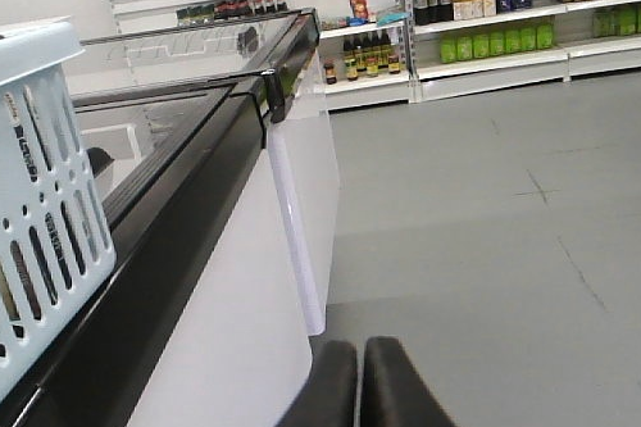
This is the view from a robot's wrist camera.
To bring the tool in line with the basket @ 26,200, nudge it left.
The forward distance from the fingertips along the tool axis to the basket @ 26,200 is 20.4 centimetres.
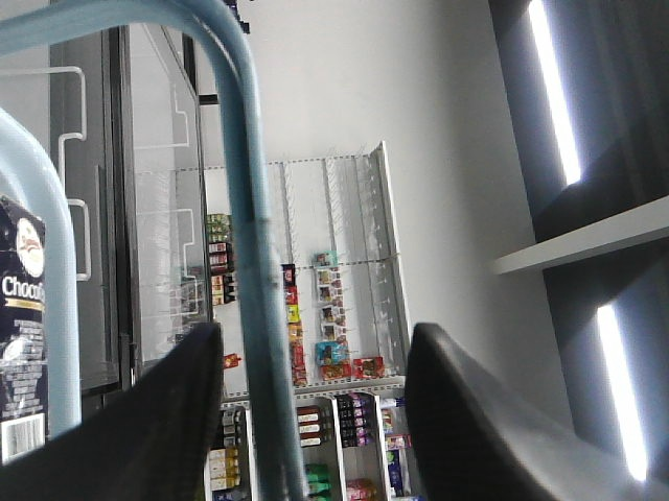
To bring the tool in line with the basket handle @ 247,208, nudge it left.
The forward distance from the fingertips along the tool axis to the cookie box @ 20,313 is 6.3 centimetres.
